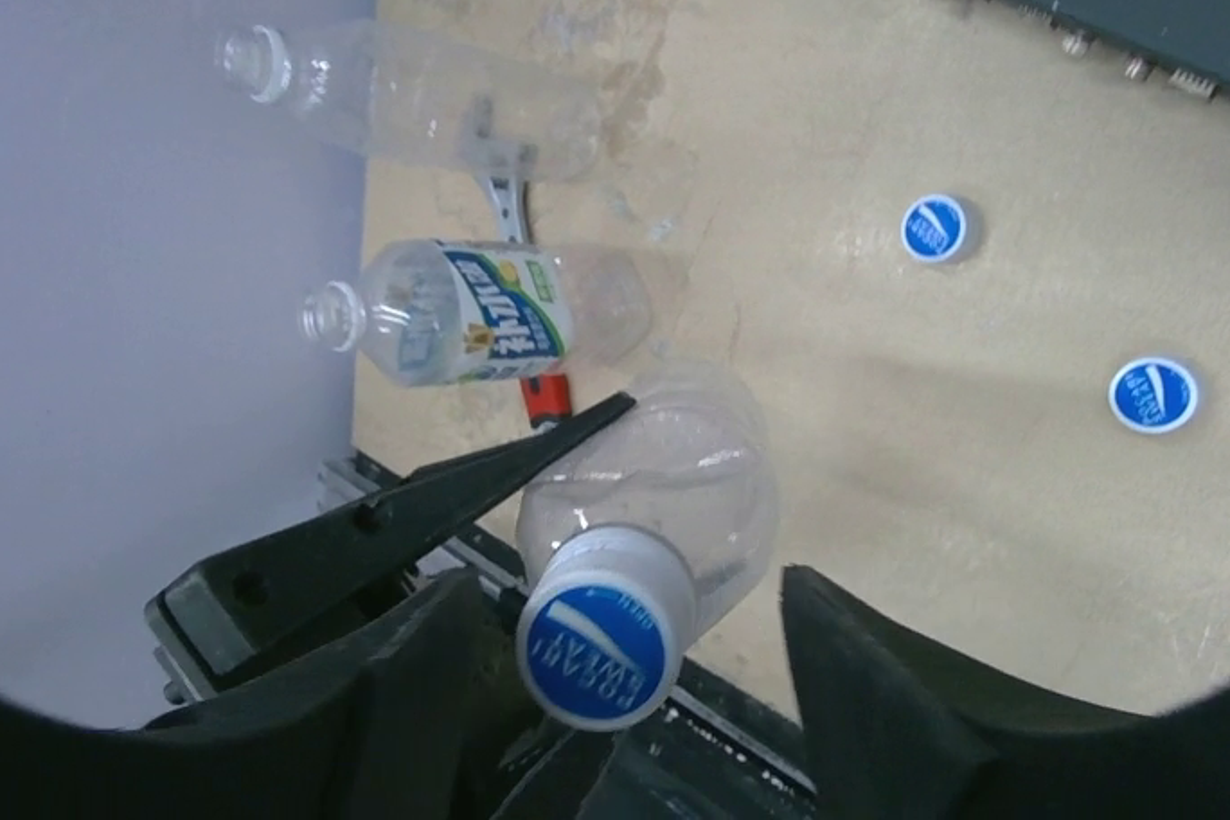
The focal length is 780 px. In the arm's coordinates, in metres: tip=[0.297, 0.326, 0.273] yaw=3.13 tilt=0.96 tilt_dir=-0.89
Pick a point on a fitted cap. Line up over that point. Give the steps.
Fitted cap: pixel (596, 648)
Spot straight below the gripper: (630, 590)
Error right in the picture: about 0.005 m (as if seen from straight overhead; perspective puts the point's pixel left of the landing spot)
Error up in the picture: about -0.006 m
Picture right, in the arm's axes = (cos(yaw), sin(yaw)) = (cos(3.13), sin(3.13)) = (-1.000, 0.012)
Picture up, in the arm's axes = (-sin(yaw), cos(yaw)) = (-0.012, -1.000)
Move = error right * picture right + error up * picture up = 0.005 * (-1.000, 0.012) + (-0.006) * (-0.012, -1.000) = (-0.005, 0.006) m
Target = tip + move = (0.297, 0.326) + (-0.005, 0.006) = (0.292, 0.332) m
Length of the move = sqrt((-0.005)^2 + 0.006^2) = 0.008 m
Lined up before the move (within 0.02 m)? 0.008 < 0.02, so yes
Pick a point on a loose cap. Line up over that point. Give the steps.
Loose cap: pixel (934, 227)
Spot straight below the gripper: (630, 590)
Error right in the picture: about -0.035 m (as if seen from straight overhead; perspective puts the point's pixel right of the landing spot)
Error up in the picture: about 0.100 m
Picture right, in the arm's axes = (cos(yaw), sin(yaw)) = (cos(3.13), sin(3.13)) = (-1.000, 0.012)
Picture up, in the arm's axes = (-sin(yaw), cos(yaw)) = (-0.012, -1.000)
Move = error right * picture right + error up * picture up = -0.035 * (-1.000, 0.012) + 0.100 * (-0.012, -1.000) = (0.034, -0.100) m
Target = tip + move = (0.297, 0.326) + (0.034, -0.100) = (0.331, 0.226) m
Length of the move = sqrt(0.034^2 + (-0.100)^2) = 0.106 m
Lined up before the move (within 0.02 m)? 0.106 >= 0.02, so no
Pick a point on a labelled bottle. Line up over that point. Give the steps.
Labelled bottle: pixel (481, 310)
Spot straight below the gripper: (630, 590)
Error right in the picture: about -0.208 m
Error up in the picture: about 0.067 m
Picture right, in the arm's axes = (cos(yaw), sin(yaw)) = (cos(3.13), sin(3.13)) = (-1.000, 0.012)
Picture up, in the arm's axes = (-sin(yaw), cos(yaw)) = (-0.012, -1.000)
Move = error right * picture right + error up * picture up = -0.208 * (-1.000, 0.012) + 0.067 * (-0.012, -1.000) = (0.207, -0.069) m
Target = tip + move = (0.297, 0.326) + (0.207, -0.069) = (0.504, 0.257) m
Length of the move = sqrt(0.207^2 + (-0.069)^2) = 0.218 m
Lined up before the move (within 0.02 m)? 0.218 >= 0.02, so no
